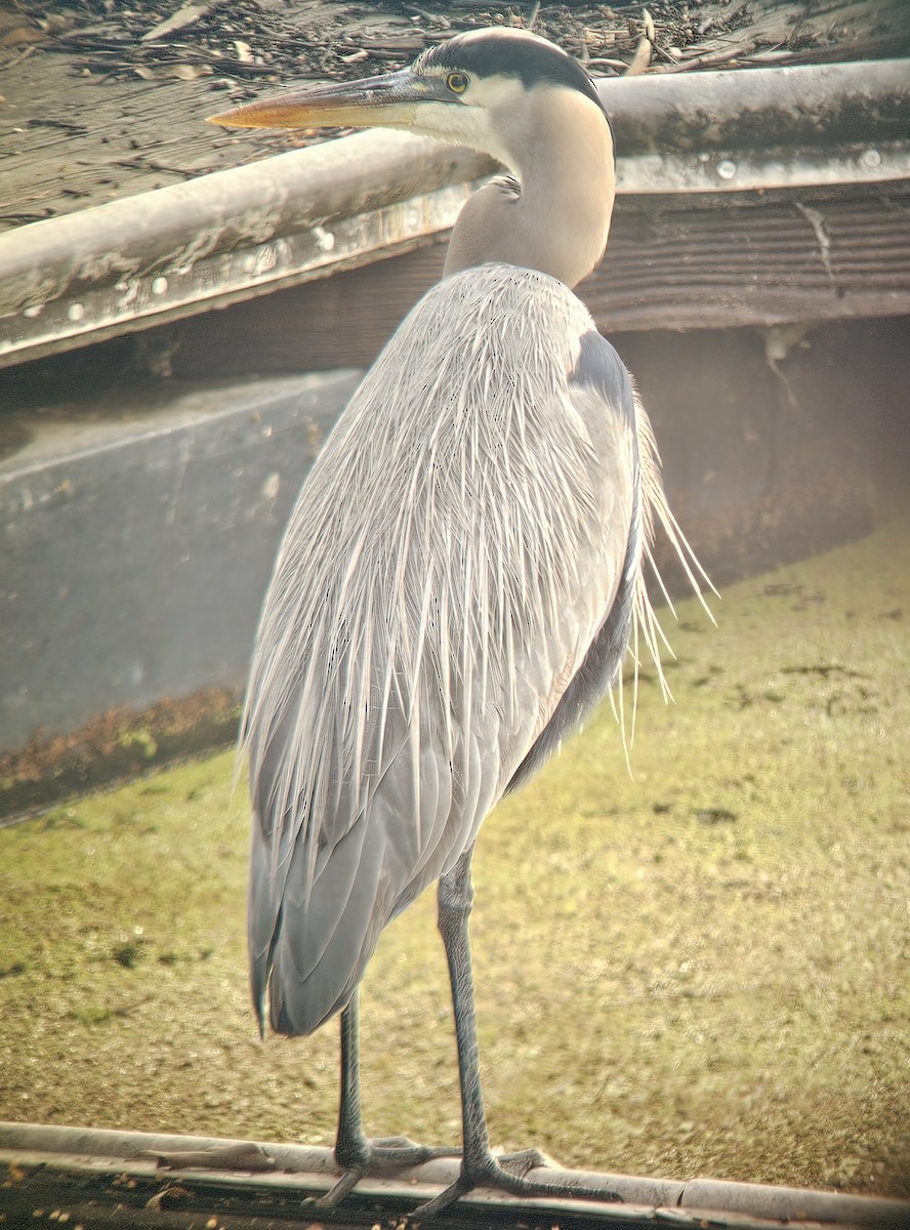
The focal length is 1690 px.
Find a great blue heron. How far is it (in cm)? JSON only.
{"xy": [445, 564], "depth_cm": 104.3}
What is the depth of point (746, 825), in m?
1.358
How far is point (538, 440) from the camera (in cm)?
107.0
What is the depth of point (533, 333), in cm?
109.9
